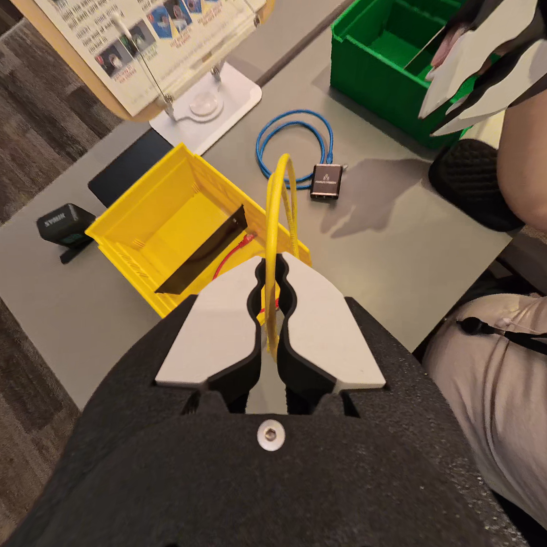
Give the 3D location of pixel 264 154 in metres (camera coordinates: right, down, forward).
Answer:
(-0.019, -0.247, 0.481)

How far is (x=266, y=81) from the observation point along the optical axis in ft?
1.716

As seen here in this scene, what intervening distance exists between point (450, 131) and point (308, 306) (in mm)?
232

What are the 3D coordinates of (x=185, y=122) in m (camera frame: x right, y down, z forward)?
(-0.192, -0.330, 0.506)

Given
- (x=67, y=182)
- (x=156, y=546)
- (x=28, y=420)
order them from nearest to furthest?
(x=156, y=546)
(x=67, y=182)
(x=28, y=420)

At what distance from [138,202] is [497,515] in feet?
1.546

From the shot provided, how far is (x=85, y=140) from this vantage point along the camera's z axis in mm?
1418

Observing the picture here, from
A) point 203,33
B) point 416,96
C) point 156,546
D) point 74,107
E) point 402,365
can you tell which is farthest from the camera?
point 74,107

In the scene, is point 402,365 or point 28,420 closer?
point 402,365

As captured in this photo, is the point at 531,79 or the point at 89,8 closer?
the point at 531,79

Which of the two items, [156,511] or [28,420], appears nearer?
[156,511]

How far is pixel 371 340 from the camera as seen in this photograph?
7.6 cm

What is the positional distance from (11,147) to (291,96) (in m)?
1.981

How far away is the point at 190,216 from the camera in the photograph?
464 millimetres

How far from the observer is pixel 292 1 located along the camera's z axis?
55.3 centimetres

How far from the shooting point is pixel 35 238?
1.588ft

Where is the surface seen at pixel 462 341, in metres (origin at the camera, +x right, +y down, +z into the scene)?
(0.341, 0.123, 0.416)

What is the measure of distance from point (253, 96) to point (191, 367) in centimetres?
60.4

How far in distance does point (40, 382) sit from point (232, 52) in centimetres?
162.8

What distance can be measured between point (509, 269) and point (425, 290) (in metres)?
0.274

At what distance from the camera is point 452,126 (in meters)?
0.202

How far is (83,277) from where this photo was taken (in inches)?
18.07

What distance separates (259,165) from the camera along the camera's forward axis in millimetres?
477
